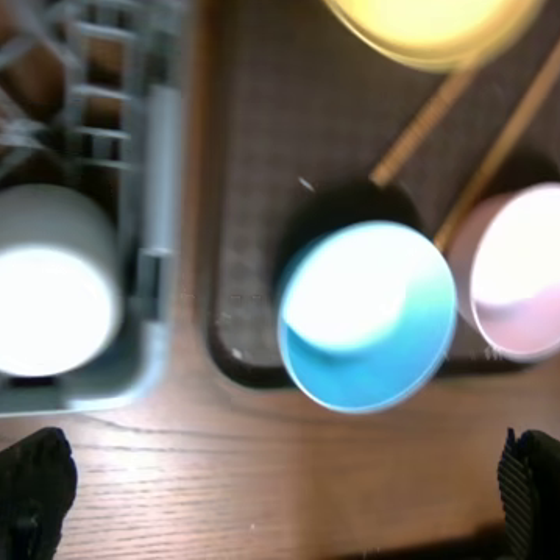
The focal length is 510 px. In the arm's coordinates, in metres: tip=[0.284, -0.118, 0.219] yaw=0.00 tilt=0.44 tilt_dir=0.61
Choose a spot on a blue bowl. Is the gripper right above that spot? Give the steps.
Blue bowl: at (359, 379)
Spot straight below the gripper: (172, 297)
Offset right in the picture ≈ 0.132 m
Offset up in the picture ≈ -0.084 m
Picture right, in the arm's axes = (cos(yaw), sin(yaw)) = (cos(0.00), sin(0.00)) = (1.000, 0.000)
Picture up, in the arm's axes = (-sin(yaw), cos(yaw)) = (0.000, 1.000)
Move = offset right × picture right + offset up × picture up = 0.132 × (1.000, 0.000) + (-0.084) × (0.000, 1.000) = (0.132, -0.084) m
New position = tip + move = (0.284, -0.118) + (0.132, -0.084) = (0.416, -0.202) m
Distance to move = √(0.132² + (-0.084)²) = 0.156 m
Lined up (within 0.02 m)? 0.156 ≥ 0.02, so no
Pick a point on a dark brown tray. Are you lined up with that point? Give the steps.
Dark brown tray: at (314, 106)
Spot straight below the gripper: (172, 297)
Offset right in the picture ≈ 0.103 m
Offset up in the picture ≈ 0.092 m
Picture right, in the arm's axes = (cos(yaw), sin(yaw)) = (cos(0.00), sin(0.00)) = (1.000, 0.000)
Picture up, in the arm's axes = (-sin(yaw), cos(yaw)) = (0.000, 1.000)
Move = offset right × picture right + offset up × picture up = 0.103 × (1.000, 0.000) + 0.092 × (0.000, 1.000) = (0.103, 0.092) m
New position = tip + move = (0.284, -0.118) + (0.103, 0.092) = (0.387, -0.026) m
Distance to move = √(0.103² + 0.092²) = 0.138 m
Lined up (within 0.02 m)? 0.138 ≥ 0.02, so no
